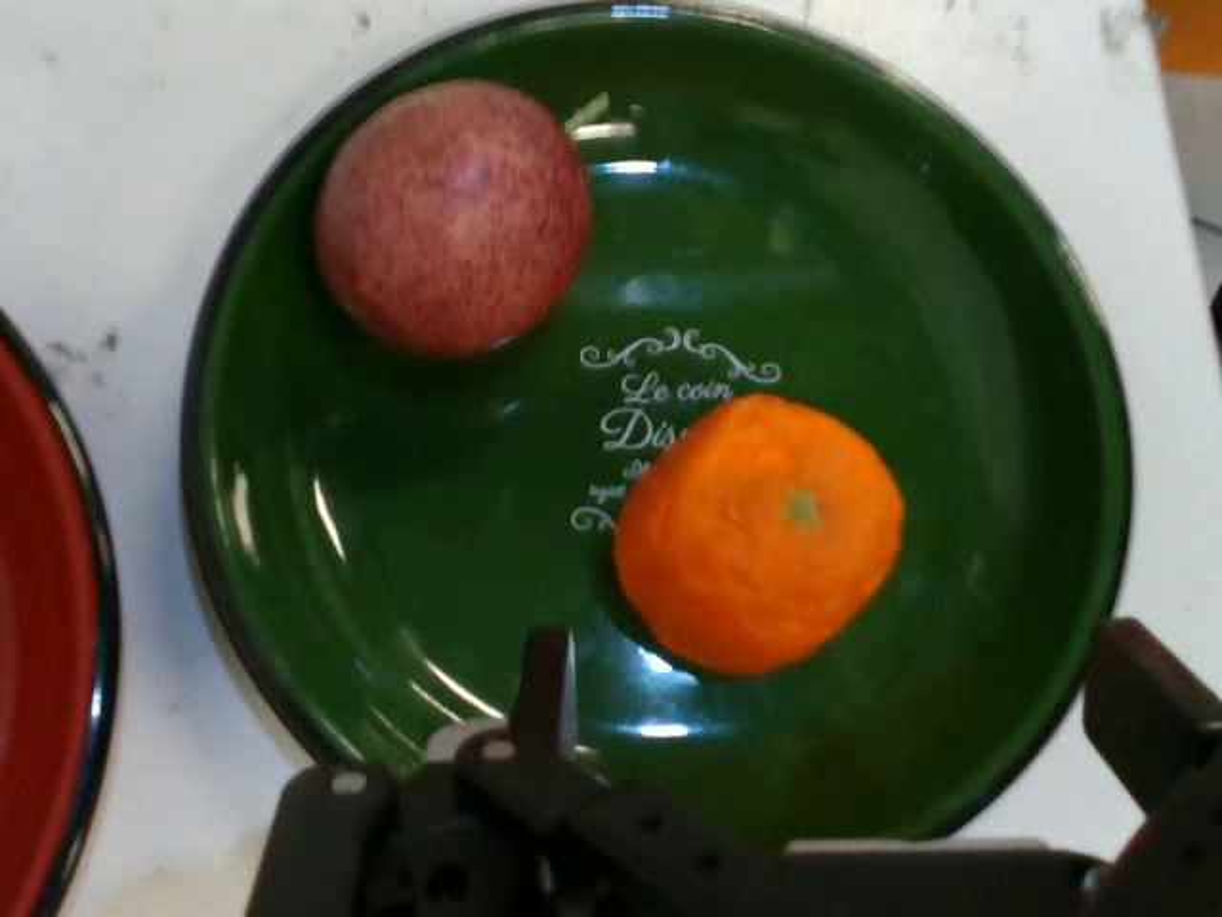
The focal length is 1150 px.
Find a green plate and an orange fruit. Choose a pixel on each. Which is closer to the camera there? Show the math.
Green plate: at (812, 239), depth ~ 32.5 cm
Orange fruit: at (757, 535), depth ~ 25.4 cm
Comparison: 25.4 < 32.5
Closer: orange fruit
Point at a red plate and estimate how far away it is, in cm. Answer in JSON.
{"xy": [58, 562], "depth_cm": 25.0}
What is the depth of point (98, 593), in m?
0.25
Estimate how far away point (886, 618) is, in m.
0.30
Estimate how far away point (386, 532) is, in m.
0.28
